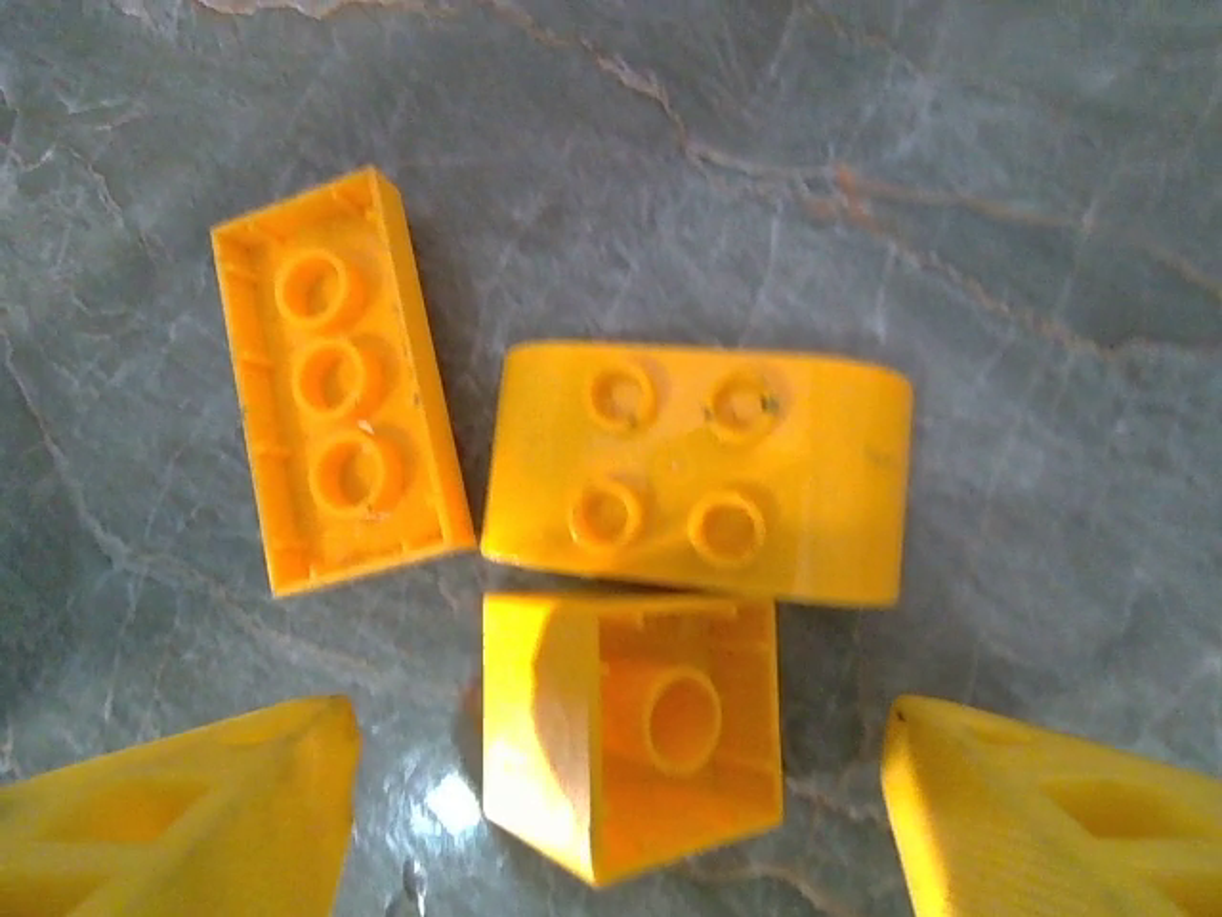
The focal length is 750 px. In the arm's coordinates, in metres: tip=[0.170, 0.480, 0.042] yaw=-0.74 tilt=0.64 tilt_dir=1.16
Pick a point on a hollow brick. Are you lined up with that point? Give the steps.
Hollow brick: at (631, 734)
Where the gripper would land if lowered vertically: (621, 733)
Error right in the image ≈ 0.001 m
Error up in the image ≈ 0.000 m
Image right, in the arm's axes = (cos(yaw), sin(yaw)) = (cos(-0.74), sin(-0.74)) = (0.738, -0.674)
Image up, in the arm's axes = (-sin(yaw), cos(yaw)) = (0.674, 0.738)
Move = error right × image right + error up × image up = 0.001 × (0.738, -0.674) + 0.000 × (0.674, 0.738) = (0.001, -0.001) m
Goal = tip + move = (0.170, 0.480) + (0.001, -0.001) = (0.171, 0.479) m
Distance to move = √(0.001² + (-0.001)²) = 0.001 m
Lined up (within 0.02 m)? 0.001 < 0.02, so yes
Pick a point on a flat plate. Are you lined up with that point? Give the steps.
Flat plate: at (340, 383)
Where the gripper would land if lowered vertically: (621, 733)
Error right in the image ≈ -0.050 m
Error up in the image ≈ 0.050 m
Image right, in the arm's axes = (cos(yaw), sin(yaw)) = (cos(-0.74), sin(-0.74)) = (0.738, -0.674)
Image up, in the arm's axes = (-sin(yaw), cos(yaw)) = (0.674, 0.738)
Move = error right × image right + error up × image up = -0.050 × (0.738, -0.674) + 0.050 × (0.674, 0.738) = (-0.003, 0.071) m
Goal = tip + move = (0.170, 0.480) + (-0.003, 0.071) = (0.167, 0.551) m
Distance to move = √((-0.003)² + 0.071²) = 0.071 m
Lined up (within 0.02 m)? 0.071 ≥ 0.02, so no
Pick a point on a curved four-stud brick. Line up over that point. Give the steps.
Curved four-stud brick: at (697, 476)
Where the gripper would land if lowered vertically: (621, 733)
Error right in the image ≈ 0.010 m
Error up in the image ≈ 0.032 m
Image right, in the arm's axes = (cos(yaw), sin(yaw)) = (cos(-0.74), sin(-0.74)) = (0.738, -0.674)
Image up, in the arm's axes = (-sin(yaw), cos(yaw)) = (0.674, 0.738)
Move = error right × image right + error up × image up = 0.010 × (0.738, -0.674) + 0.032 × (0.674, 0.738) = (0.029, 0.017) m
Goal = tip + move = (0.170, 0.480) + (0.029, 0.017) = (0.199, 0.497) m
Distance to move = √(0.029² + 0.017²) = 0.034 m
Lined up before moving (within 0.02 m)? 0.034 ≥ 0.02, so no
